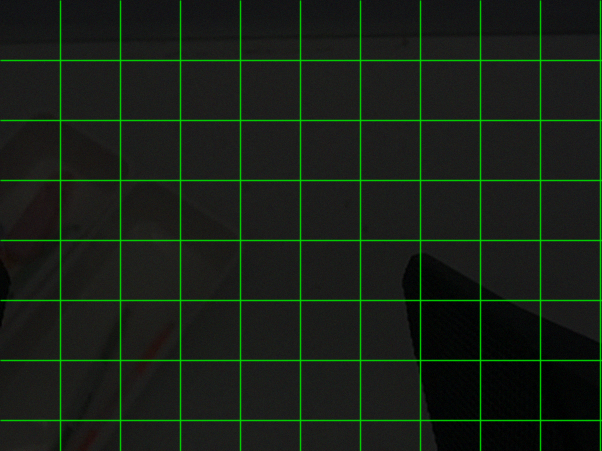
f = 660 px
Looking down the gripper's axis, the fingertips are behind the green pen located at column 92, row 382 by 135 mm.
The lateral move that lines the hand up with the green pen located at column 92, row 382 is 93 mm to the left.
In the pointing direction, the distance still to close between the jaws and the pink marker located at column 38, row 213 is 253 mm.
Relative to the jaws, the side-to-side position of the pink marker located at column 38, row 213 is 143 mm to the left.
